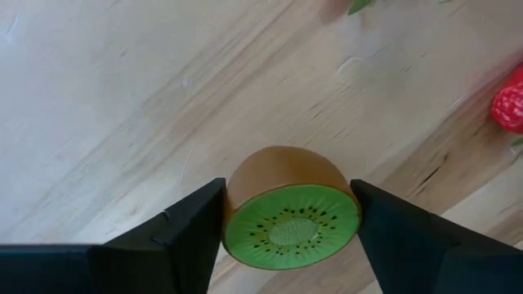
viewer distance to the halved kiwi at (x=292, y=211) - 87 millimeters
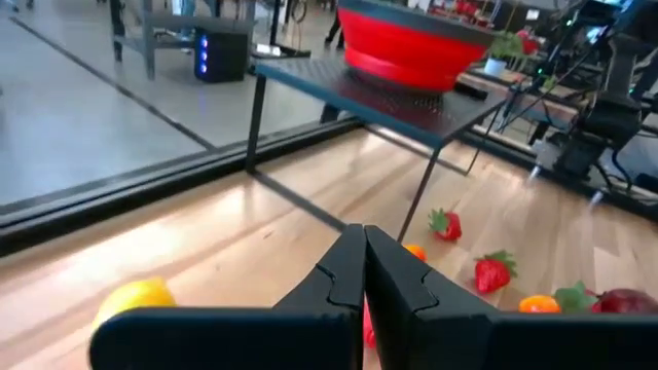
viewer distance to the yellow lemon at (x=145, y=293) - 211 millimeters
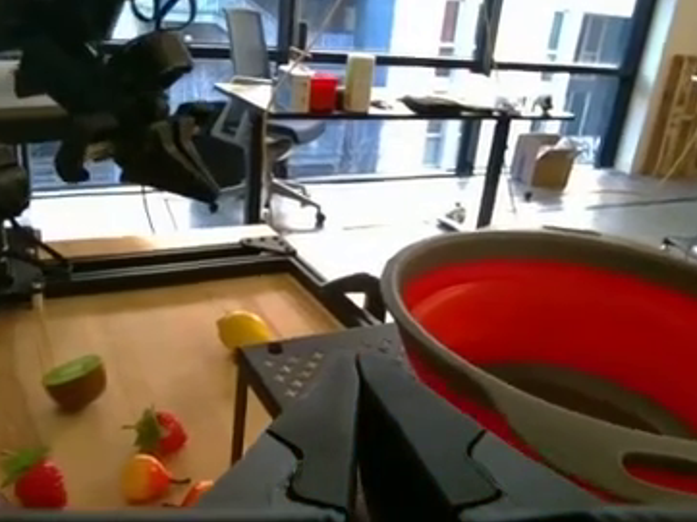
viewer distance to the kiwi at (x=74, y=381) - 510 millimeters
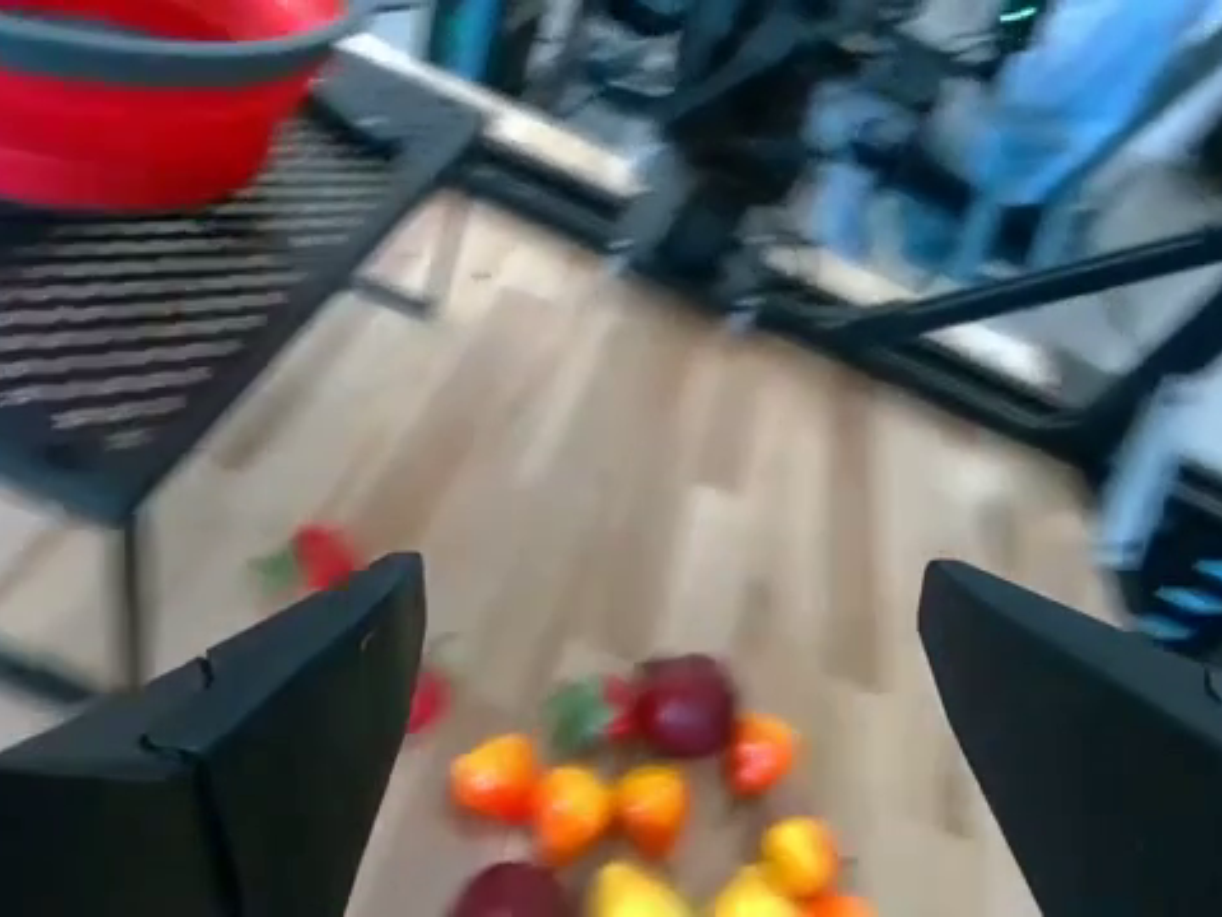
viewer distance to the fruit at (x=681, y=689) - 377 millimeters
